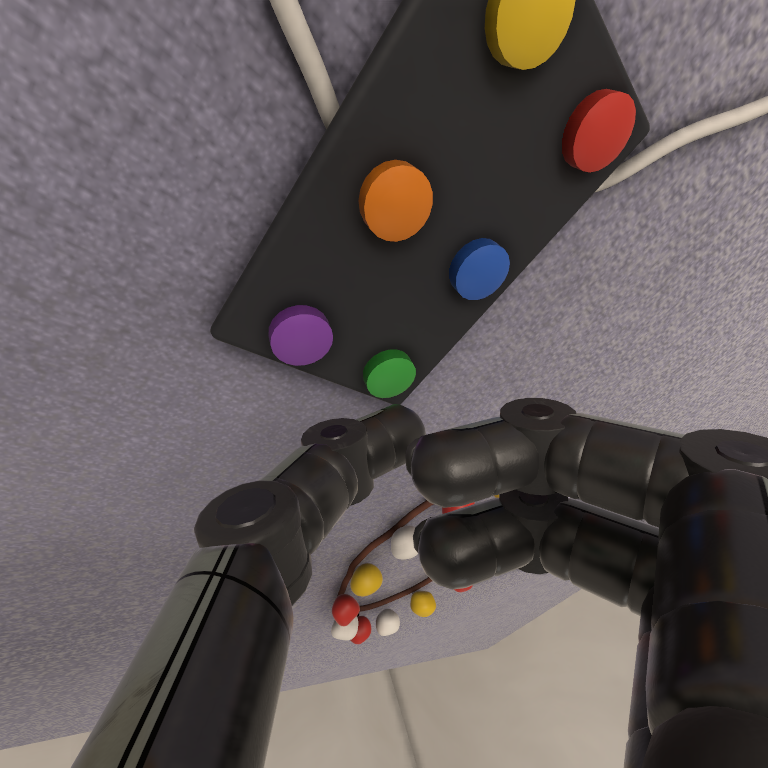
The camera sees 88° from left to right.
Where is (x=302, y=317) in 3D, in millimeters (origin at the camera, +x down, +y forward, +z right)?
(-26, 158, -32)

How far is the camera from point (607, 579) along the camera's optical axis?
8.1 cm

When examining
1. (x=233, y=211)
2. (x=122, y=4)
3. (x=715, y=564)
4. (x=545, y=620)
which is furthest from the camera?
(x=545, y=620)

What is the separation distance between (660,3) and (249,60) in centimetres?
14.8

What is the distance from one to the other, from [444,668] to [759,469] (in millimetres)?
1591

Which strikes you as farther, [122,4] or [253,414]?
[253,414]

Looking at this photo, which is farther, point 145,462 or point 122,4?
point 145,462

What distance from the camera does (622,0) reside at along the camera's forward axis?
139 mm

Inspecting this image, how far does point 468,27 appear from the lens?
120 mm

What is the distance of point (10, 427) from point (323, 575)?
0.898 ft

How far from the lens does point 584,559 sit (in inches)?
3.28

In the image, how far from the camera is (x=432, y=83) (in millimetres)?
126

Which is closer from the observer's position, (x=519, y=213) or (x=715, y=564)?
(x=715, y=564)

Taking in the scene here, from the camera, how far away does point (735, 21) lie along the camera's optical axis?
157 millimetres

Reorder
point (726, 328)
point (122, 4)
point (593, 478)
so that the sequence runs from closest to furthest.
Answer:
point (593, 478), point (122, 4), point (726, 328)

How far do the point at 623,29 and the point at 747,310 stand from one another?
0.258 metres

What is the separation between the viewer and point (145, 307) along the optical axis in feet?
0.509

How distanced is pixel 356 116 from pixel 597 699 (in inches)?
53.86

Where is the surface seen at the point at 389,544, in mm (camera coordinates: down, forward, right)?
(149, 370, 5)

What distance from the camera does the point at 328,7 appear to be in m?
0.116

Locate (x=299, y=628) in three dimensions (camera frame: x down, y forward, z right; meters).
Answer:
(0.268, 0.437, -0.093)

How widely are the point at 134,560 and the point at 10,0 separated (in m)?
0.273

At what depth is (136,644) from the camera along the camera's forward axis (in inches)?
13.27
